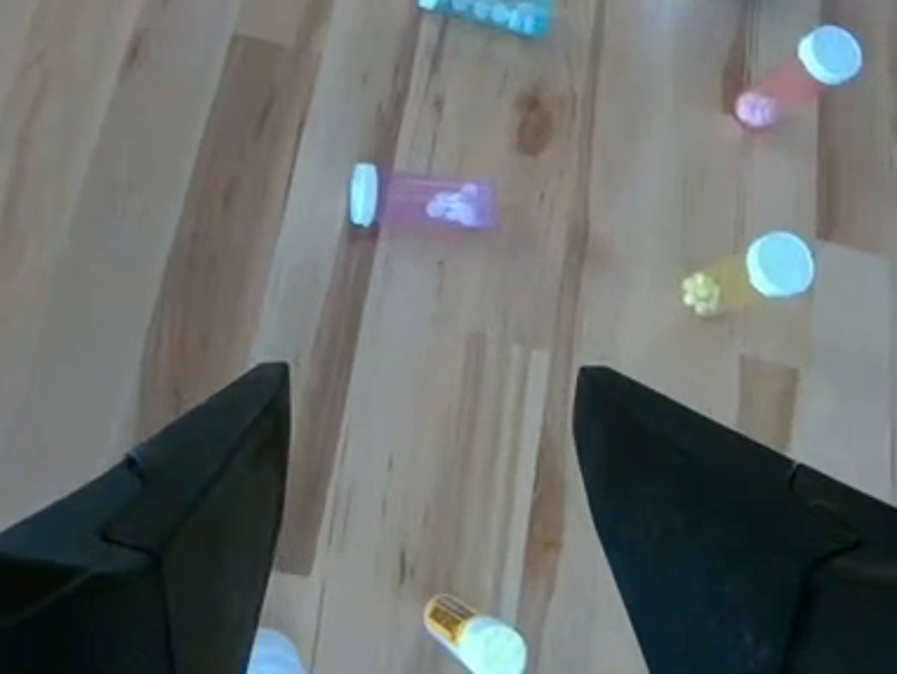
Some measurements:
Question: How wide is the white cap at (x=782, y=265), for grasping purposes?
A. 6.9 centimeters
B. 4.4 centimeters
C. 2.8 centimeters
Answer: C

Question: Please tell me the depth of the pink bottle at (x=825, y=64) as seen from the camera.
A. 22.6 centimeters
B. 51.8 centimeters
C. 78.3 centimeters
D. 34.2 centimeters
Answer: D

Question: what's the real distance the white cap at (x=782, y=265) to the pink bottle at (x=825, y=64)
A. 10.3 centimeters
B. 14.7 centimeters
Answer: A

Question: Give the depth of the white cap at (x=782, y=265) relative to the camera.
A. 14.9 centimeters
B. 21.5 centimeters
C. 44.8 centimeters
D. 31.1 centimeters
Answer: D

